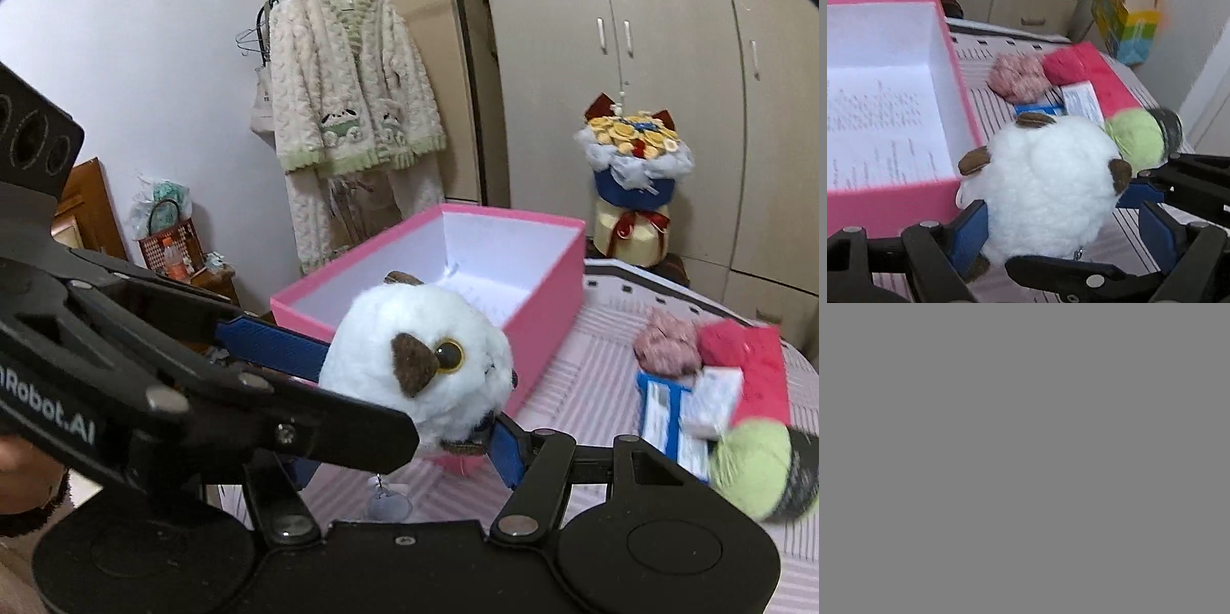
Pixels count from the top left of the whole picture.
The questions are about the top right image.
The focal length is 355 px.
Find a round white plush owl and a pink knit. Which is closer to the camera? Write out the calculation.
Round white plush owl: pixel (1046, 193), depth ≈ 14.4 cm
Pink knit: pixel (1017, 76), depth ≈ 46.8 cm
Depths: 14.4 < 46.8
Answer: round white plush owl
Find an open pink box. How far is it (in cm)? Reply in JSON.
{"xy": [835, 207], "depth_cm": 19.1}
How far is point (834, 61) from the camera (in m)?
0.398
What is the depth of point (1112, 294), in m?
0.118
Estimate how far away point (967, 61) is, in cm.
52.6
